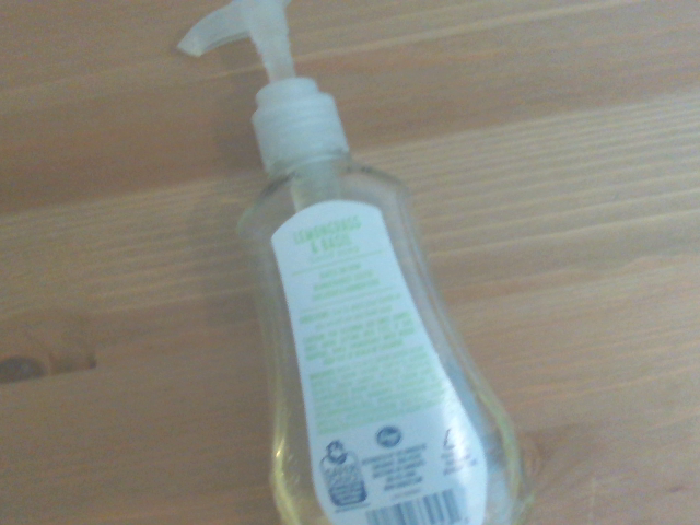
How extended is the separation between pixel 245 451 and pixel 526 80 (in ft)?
0.524

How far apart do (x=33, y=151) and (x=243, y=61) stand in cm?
7.9

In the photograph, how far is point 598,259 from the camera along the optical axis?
227 millimetres

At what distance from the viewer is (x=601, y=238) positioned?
0.228 meters

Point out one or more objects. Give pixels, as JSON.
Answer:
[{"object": "sanitizer", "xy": [361, 350]}]

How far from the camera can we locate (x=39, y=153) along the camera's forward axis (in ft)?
0.754

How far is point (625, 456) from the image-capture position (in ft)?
0.731

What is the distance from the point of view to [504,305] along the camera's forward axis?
0.226 m

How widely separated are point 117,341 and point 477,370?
12.2 cm

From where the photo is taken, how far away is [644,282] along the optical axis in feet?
0.744

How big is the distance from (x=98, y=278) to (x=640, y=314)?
7.26 inches

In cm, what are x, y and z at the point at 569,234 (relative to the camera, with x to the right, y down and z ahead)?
(7.6, -1.2, 22.8)

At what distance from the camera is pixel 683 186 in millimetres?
229

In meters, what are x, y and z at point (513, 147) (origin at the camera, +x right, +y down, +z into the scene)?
(0.058, -0.043, 0.230)

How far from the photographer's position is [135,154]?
23.0 centimetres
